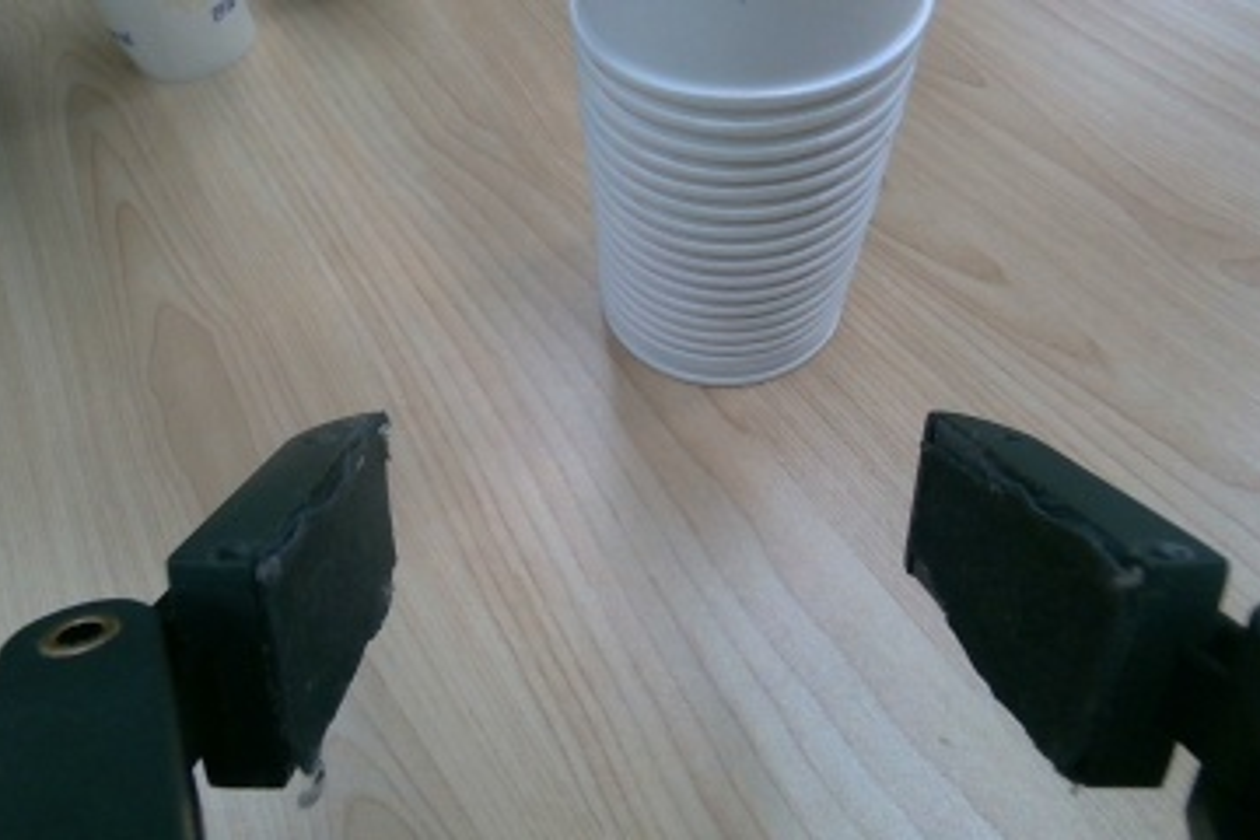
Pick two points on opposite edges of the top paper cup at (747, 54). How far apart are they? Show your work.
Actual span ≈ 5.6 cm
Opposite edges: (593, 54), (897, 54)
Span in pixels = 897 − 593 = 304 px
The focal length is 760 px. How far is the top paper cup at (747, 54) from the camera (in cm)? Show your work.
Depth = focal length × actual span ÷ span in pixels = 760 × 5.6 ÷ 304 = 14.0 cm
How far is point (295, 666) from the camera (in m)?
0.068
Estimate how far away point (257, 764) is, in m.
0.067
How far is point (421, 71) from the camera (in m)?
0.306
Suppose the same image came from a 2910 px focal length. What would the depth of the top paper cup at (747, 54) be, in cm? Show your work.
Depth = focal length × actual span ÷ span in pixels = 2910 × 5.6 ÷ 304 = 53.6 cm
